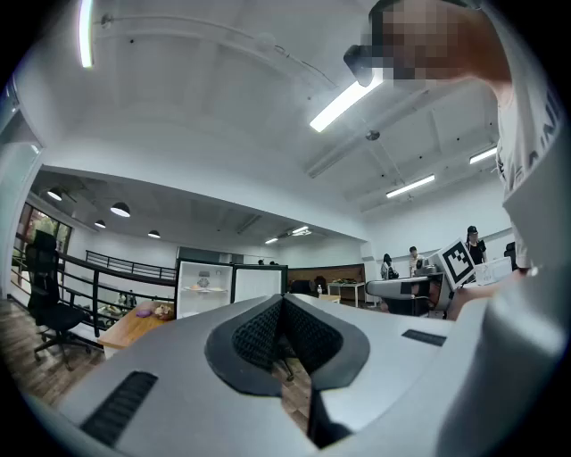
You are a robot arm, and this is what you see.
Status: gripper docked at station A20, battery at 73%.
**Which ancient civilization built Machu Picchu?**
The Inca civilization built Machu Picchu in the 15th century.

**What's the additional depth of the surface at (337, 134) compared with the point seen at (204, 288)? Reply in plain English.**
The surface at (337, 134) is farther from the camera than the point seen at (204, 288) by 1.29m.

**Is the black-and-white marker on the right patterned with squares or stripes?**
Squares

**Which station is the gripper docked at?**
Station A20

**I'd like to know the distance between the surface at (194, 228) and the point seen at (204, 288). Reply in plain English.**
The estimated distance from the point seen at (204, 288) to the surface at (194, 228) is 4.99m.

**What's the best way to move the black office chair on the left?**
Roll it gently on its wheels

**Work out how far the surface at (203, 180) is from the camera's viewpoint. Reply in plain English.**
The distance between the camera and the surface at (203, 180) comes out to 1.75m.

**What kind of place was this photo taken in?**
It is a large indoor workspace with white walls, desks and ceiling lights.

